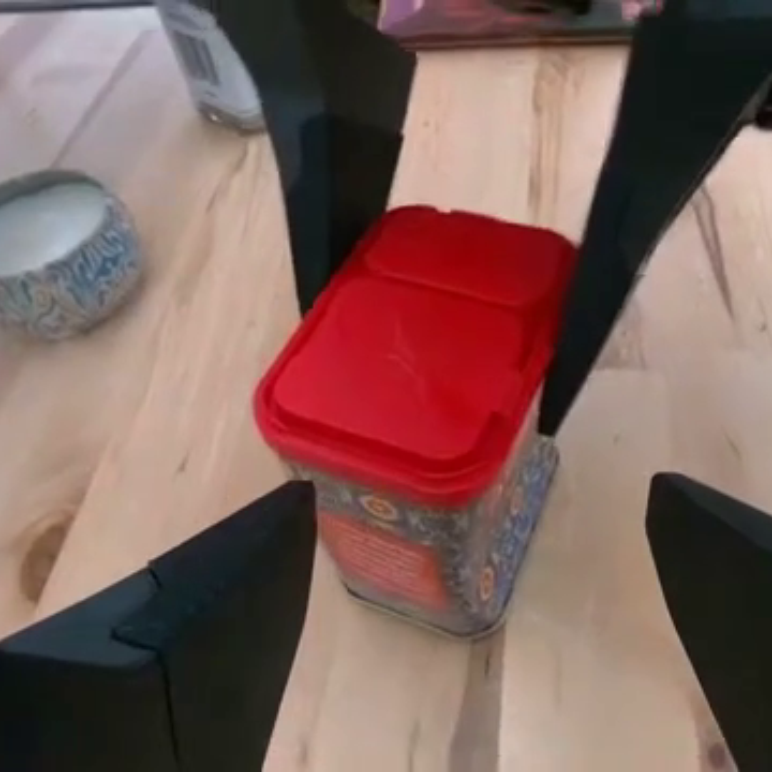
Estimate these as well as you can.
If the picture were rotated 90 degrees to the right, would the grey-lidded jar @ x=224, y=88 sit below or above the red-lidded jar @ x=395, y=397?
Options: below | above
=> above
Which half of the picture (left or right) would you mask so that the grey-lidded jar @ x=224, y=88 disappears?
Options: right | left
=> left
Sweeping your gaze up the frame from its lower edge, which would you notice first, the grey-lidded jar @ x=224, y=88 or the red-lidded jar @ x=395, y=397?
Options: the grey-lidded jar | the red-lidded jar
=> the red-lidded jar
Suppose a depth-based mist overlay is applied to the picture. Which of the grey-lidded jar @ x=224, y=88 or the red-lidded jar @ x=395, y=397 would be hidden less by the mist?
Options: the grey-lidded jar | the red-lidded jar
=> the red-lidded jar
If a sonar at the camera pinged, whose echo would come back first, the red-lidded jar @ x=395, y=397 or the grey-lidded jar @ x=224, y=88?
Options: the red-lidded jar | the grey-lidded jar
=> the red-lidded jar
